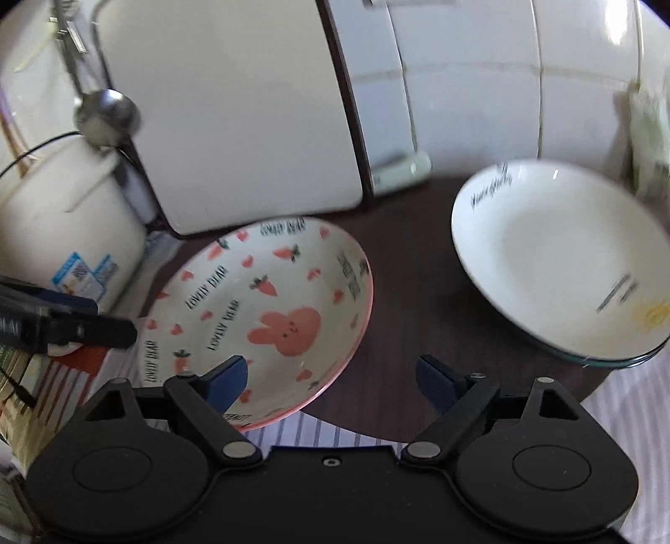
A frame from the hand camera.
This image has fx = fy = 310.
Operator: Give me the range from the camera to the ladle @ (105, 113). Use cm. A rough figure will do.
Robot: 24 cm
Operator: Could you estimate how far point (386, 90) is from the camera? Use cm. A rough figure will do.
Robot: 27 cm
Operator: What's the distance from my viewpoint to point (91, 144)? Use cm. A rough figure will do.
Robot: 26 cm
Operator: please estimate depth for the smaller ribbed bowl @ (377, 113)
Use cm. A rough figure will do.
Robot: This image doesn't seem to have a smaller ribbed bowl in it.
